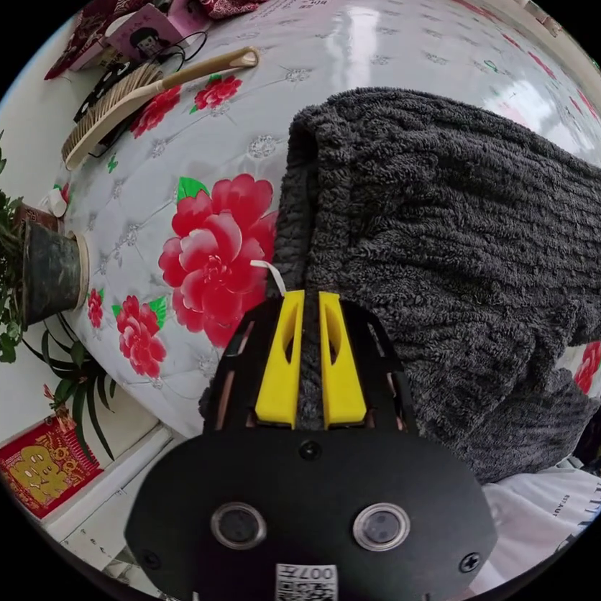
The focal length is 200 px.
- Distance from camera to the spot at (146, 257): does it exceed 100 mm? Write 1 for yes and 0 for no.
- 1
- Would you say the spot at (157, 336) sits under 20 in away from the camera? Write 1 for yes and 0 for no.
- 1
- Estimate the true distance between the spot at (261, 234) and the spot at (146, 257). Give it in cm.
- Approximately 18.7 cm
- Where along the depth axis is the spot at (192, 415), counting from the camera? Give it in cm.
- Approximately 25.7 cm
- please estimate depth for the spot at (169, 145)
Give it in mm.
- Approximately 215 mm
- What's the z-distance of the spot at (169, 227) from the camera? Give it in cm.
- Approximately 22.7 cm
